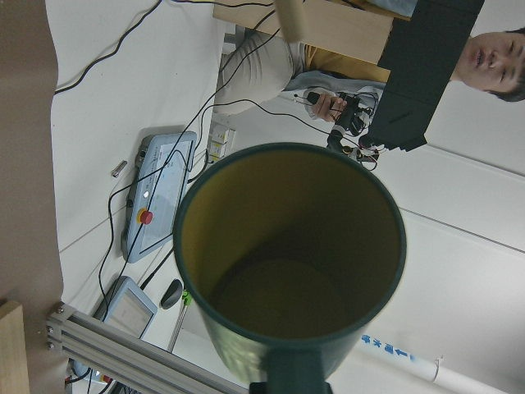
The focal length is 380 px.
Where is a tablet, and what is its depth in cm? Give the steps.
Pixel: (160, 202)
Endpoints: (133, 263), (176, 133)
Span in the image = √((176 − 133)² + (263 − 133)²) = 137 px
Actual span ≈ 31.0 cm
Distance from the camera = focal length × actual span ÷ span in the image = 380 × 31.0 ÷ 137 = 86.0 cm
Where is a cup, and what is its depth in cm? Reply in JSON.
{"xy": [289, 270], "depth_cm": 19.0}
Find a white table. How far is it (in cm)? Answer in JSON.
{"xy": [107, 114], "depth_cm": 64.9}
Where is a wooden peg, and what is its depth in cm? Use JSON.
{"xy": [289, 16], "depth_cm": 17.2}
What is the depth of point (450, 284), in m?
2.449
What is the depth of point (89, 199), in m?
0.681
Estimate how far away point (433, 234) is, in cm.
235.2
